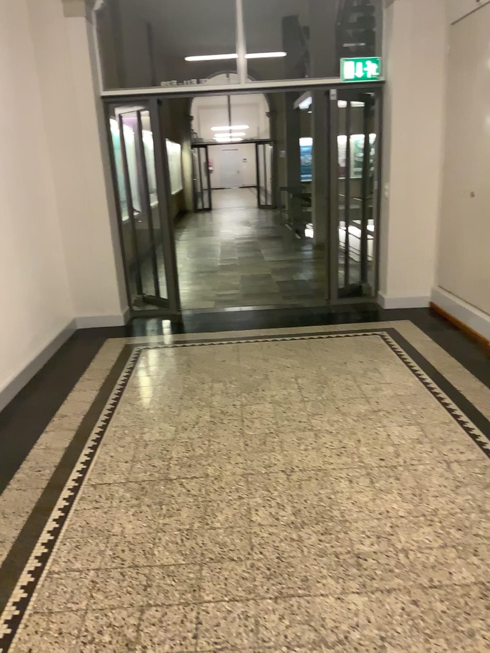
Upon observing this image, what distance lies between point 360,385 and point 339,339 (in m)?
0.98

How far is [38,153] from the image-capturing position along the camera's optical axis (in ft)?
15.2

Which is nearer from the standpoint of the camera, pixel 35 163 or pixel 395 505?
pixel 395 505

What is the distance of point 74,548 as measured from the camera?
2.23 m

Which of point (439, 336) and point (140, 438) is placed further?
point (439, 336)

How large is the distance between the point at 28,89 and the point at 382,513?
13.6 ft

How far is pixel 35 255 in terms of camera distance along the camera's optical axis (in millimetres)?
4438

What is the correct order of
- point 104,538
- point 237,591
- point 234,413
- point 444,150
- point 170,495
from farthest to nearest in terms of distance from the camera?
point 444,150
point 234,413
point 170,495
point 104,538
point 237,591

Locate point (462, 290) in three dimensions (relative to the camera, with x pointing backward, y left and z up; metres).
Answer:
(-4.65, -1.87, 0.24)

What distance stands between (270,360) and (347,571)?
2301 millimetres

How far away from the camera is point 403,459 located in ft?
9.02

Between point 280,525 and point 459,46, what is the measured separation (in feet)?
13.7

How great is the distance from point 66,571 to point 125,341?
9.35 feet

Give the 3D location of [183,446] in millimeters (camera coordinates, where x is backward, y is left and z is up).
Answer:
(-2996, 332, -702)

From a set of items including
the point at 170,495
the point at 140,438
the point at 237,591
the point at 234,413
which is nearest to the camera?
the point at 237,591

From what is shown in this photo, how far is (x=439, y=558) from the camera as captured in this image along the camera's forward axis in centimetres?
207

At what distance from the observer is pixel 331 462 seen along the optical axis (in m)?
2.77

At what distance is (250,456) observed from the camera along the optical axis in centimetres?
286

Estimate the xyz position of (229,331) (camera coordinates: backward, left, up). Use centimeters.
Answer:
(-492, 13, -11)

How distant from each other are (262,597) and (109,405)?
75.7 inches

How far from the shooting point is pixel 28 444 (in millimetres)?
3105

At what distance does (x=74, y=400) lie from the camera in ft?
12.0

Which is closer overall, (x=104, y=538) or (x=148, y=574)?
(x=148, y=574)
